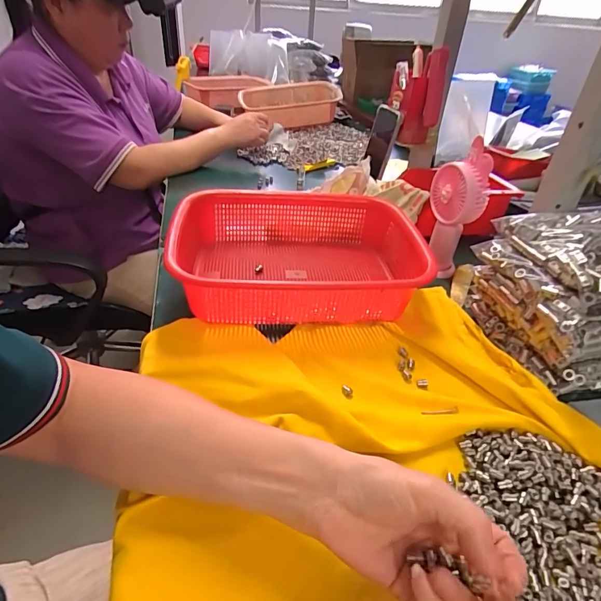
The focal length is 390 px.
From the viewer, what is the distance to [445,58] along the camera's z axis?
54.3cm

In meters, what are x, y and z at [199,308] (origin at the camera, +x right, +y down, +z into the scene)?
(-0.104, 0.008, 0.401)

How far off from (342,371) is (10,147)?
78.5 centimetres

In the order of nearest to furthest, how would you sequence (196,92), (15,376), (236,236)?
(15,376) → (236,236) → (196,92)

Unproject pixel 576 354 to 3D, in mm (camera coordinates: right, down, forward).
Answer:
(226, 44, 319)

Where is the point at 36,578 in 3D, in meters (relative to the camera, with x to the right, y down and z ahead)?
(-0.271, 0.286, 0.401)

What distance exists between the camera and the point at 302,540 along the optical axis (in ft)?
0.85

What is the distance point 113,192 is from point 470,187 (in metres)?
0.76

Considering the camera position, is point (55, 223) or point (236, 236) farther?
point (55, 223)

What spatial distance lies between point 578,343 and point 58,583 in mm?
547

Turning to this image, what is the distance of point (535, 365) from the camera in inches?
14.97

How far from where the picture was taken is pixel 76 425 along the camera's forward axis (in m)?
0.26

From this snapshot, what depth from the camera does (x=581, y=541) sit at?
27.1 cm

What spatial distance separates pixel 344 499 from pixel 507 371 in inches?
9.68

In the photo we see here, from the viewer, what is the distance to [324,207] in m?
0.53

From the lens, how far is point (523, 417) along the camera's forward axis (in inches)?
13.38

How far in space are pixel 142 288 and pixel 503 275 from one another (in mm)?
746

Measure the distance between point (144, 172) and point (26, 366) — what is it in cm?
61.7

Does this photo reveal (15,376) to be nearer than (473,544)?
No

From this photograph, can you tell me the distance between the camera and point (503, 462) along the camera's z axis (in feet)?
1.03

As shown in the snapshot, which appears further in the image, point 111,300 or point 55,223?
point 111,300

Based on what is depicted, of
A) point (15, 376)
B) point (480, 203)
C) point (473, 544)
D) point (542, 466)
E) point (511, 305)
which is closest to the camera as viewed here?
point (473, 544)

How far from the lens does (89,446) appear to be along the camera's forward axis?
26.0 cm
